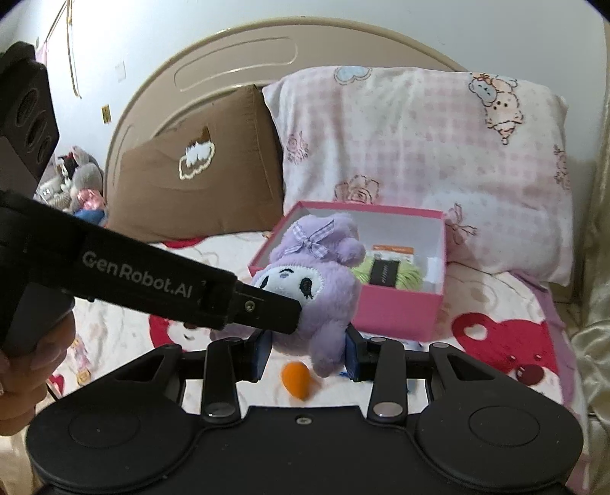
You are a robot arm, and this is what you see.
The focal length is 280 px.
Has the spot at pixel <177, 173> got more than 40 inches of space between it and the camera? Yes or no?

No.

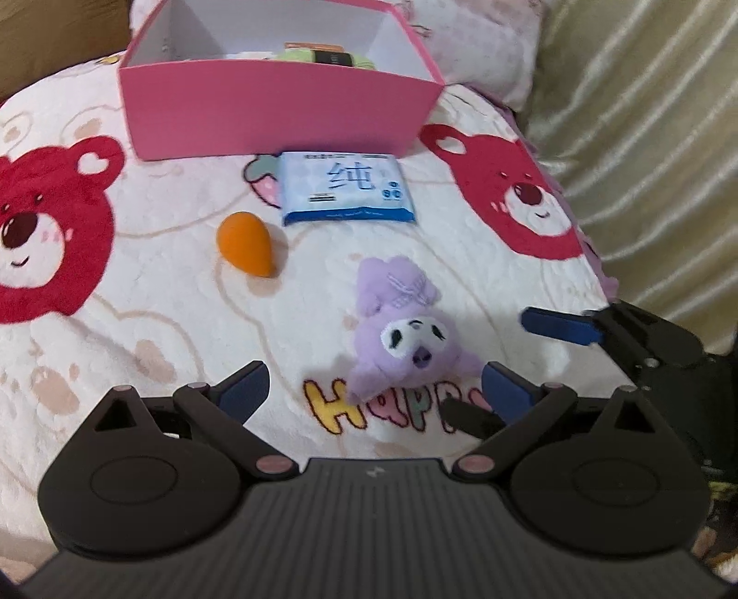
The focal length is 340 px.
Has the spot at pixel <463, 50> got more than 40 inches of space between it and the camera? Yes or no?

No.

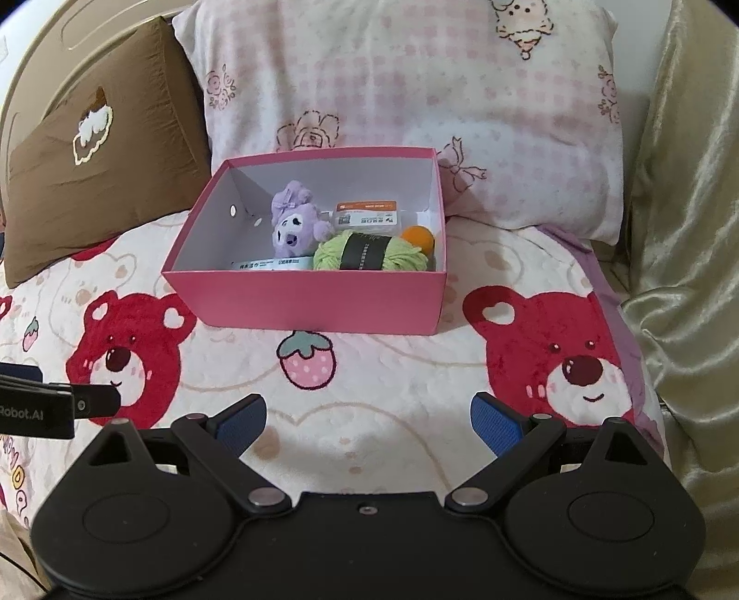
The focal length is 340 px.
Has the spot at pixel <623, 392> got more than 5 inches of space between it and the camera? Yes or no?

Yes.

